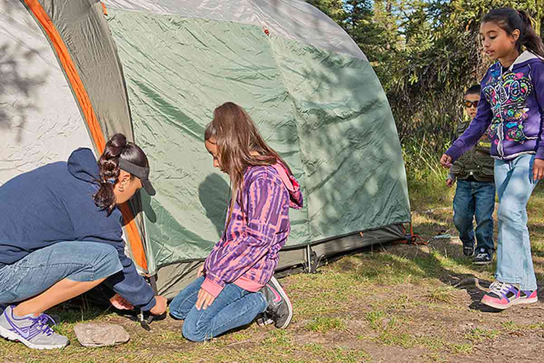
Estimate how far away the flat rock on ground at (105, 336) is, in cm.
304.3
